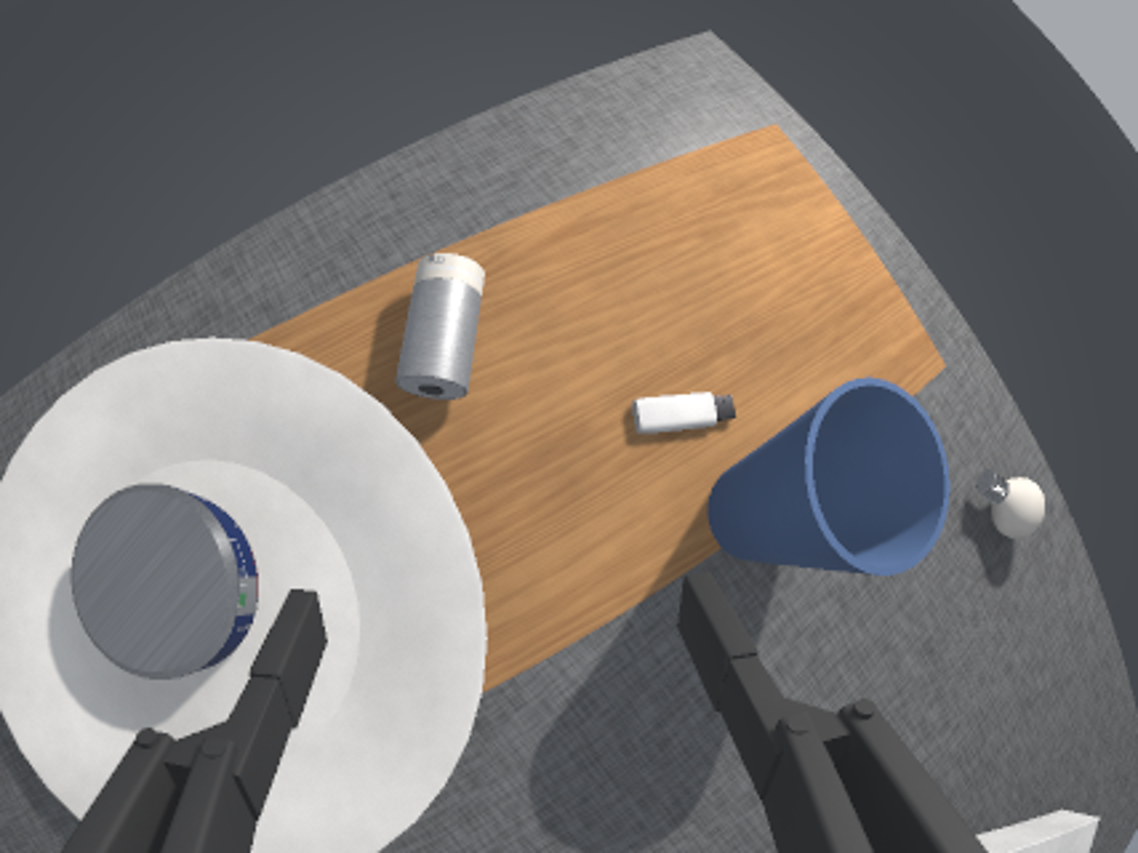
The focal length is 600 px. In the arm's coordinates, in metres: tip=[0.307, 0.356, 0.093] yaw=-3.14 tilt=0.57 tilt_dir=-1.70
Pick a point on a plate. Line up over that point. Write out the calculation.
Plate: at (302, 526)
Spot straight below the gripper: (482, 600)
Gap right in the picture: about -0.080 m
Gap up in the picture: about 0.033 m
Picture right, in the arm's axes = (cos(yaw), sin(yaw)) = (cos(-3.14), sin(-3.14)) = (-1.000, -0.002)
Picture up, in the arm's axes = (-sin(yaw), cos(yaw)) = (0.002, -1.000)
Move = gap right * picture right + gap up * picture up = -0.080 * (-1.000, -0.002) + 0.033 * (0.002, -1.000) = (0.080, -0.033) m
New position = tip + move = (0.307, 0.356) + (0.080, -0.033) = (0.387, 0.323) m
Distance to move = sqrt(0.080^2 + (-0.033)^2) = 0.087 m
Lined up already (within 0.02 m)? 0.087 >= 0.02, so no
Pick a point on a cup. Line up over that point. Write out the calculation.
Cup: at (856, 478)
Spot straight below the gripper: (482, 600)
Gap right in the picture: about 0.164 m
Gap up in the picture: about 0.037 m
Picture right, in the arm's axes = (cos(yaw), sin(yaw)) = (cos(-3.14), sin(-3.14)) = (-1.000, -0.002)
Picture up, in the arm's axes = (-sin(yaw), cos(yaw)) = (0.002, -1.000)
Move = gap right * picture right + gap up * picture up = 0.164 * (-1.000, -0.002) + 0.037 * (0.002, -1.000) = (-0.164, -0.037) m
New position = tip + move = (0.307, 0.356) + (-0.164, -0.037) = (0.143, 0.319) m
Distance to move = sqrt((-0.164)^2 + (-0.037)^2) = 0.168 m
Lined up already (within 0.02 m)? 0.168 >= 0.02, so no
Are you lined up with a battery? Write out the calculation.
Battery: at (441, 326)
Spot straight below the gripper: (482, 600)
Gap right in the picture: about -0.015 m
Gap up in the picture: about 0.117 m
Picture right, in the arm's axes = (cos(yaw), sin(yaw)) = (cos(-3.14), sin(-3.14)) = (-1.000, -0.002)
Picture up, in the arm's axes = (-sin(yaw), cos(yaw)) = (0.002, -1.000)
Move = gap right * picture right + gap up * picture up = -0.015 * (-1.000, -0.002) + 0.117 * (0.002, -1.000) = (0.015, -0.117) m
New position = tip + move = (0.307, 0.356) + (0.015, -0.117) = (0.322, 0.239) m
Distance to move = sqrt(0.015^2 + (-0.117)^2) = 0.118 m
Lined up (within 0.02 m)? 0.118 >= 0.02, so no
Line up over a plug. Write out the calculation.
Plug: at (680, 411)
Spot straight below the gripper: (482, 600)
Gap right in the picture: about 0.100 m
Gap up in the picture: about 0.082 m
Picture right, in the arm's axes = (cos(yaw), sin(yaw)) = (cos(-3.14), sin(-3.14)) = (-1.000, -0.002)
Picture up, in the arm's axes = (-sin(yaw), cos(yaw)) = (0.002, -1.000)
Move = gap right * picture right + gap up * picture up = 0.100 * (-1.000, -0.002) + 0.082 * (0.002, -1.000) = (-0.100, -0.082) m
New position = tip + move = (0.307, 0.356) + (-0.100, -0.082) = (0.207, 0.274) m
Distance to move = sqrt((-0.100)^2 + (-0.082)^2) = 0.129 m
Lined up already (within 0.02 m)? 0.129 >= 0.02, so no
